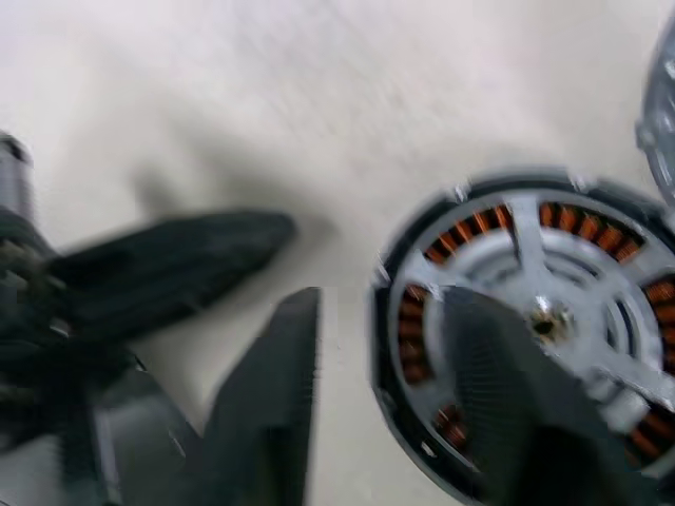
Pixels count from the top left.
depth of the spoked rotor at (538, 253)
Options: 6.1 centimeters | 3.4 centimeters | 1.9 centimeters | 10.8 centimeters
Answer: 10.8 centimeters
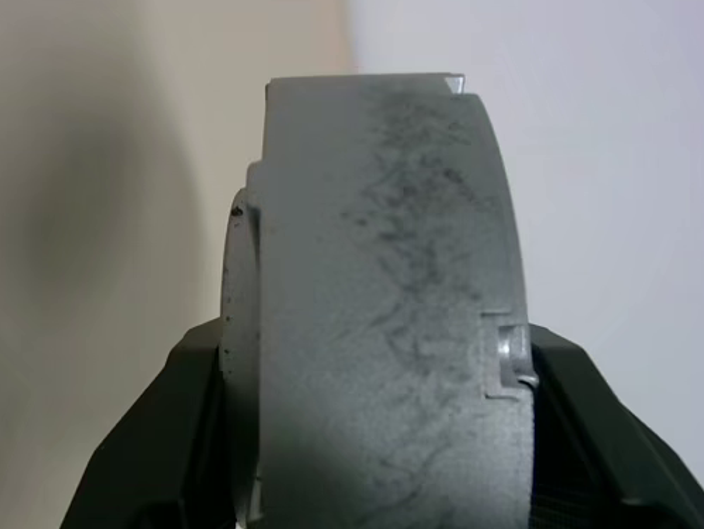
depth of the motor housing at (377, 351)
Options: 6.1 centimeters | 22.5 centimeters | 3.2 centimeters | 11.7 centimeters
Answer: 6.1 centimeters
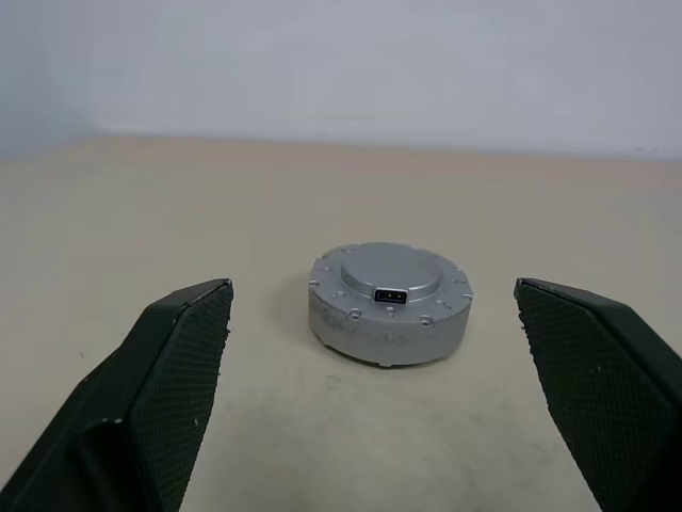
depth of the short round silver motor housing at (389, 304)
Options: 20.6 centimeters | 34.3 centimeters
Answer: 20.6 centimeters
